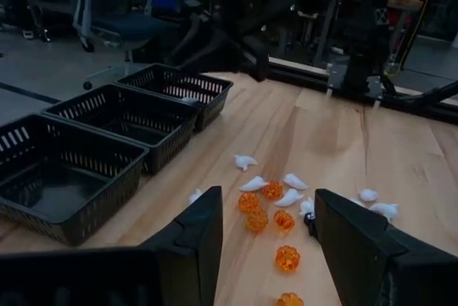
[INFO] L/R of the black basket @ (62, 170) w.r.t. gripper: left
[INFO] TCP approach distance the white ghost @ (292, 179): 22 centimetres
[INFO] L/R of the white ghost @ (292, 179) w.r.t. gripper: right
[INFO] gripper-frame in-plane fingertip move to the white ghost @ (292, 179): right: 3 centimetres, down: 9 centimetres
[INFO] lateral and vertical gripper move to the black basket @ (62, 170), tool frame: left: 23 centimetres, down: 7 centimetres
